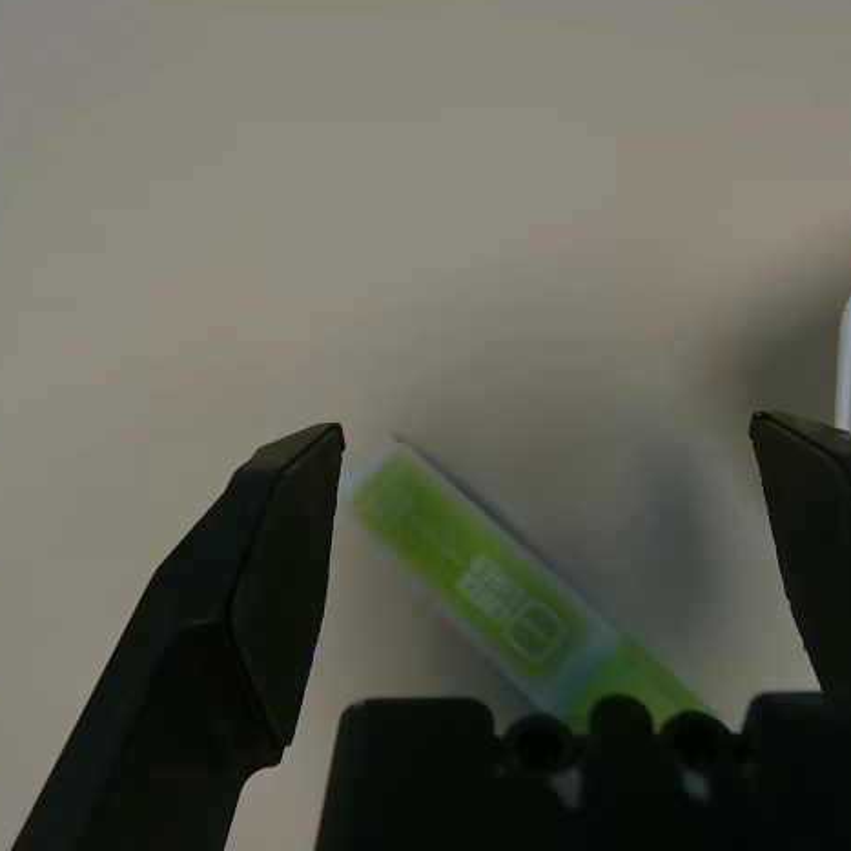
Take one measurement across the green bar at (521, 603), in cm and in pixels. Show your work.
Physical size: about 2.5 cm
Edge pixels: (481, 649), (551, 569)
Size in the image = sqrt((551 - 481)^2 + (649 - 569)^2) = 106 px
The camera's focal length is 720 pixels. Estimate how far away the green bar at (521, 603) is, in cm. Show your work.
Distance = focal length * physical size / size in the image = 720 * 2.5 / 106 = 17.0 cm
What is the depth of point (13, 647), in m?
0.187
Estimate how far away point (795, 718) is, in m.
0.064
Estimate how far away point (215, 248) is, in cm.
22.1
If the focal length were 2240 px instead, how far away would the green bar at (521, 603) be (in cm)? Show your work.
Distance = focal length * physical size / size in the image = 2240 * 2.5 / 106 = 52.8 cm
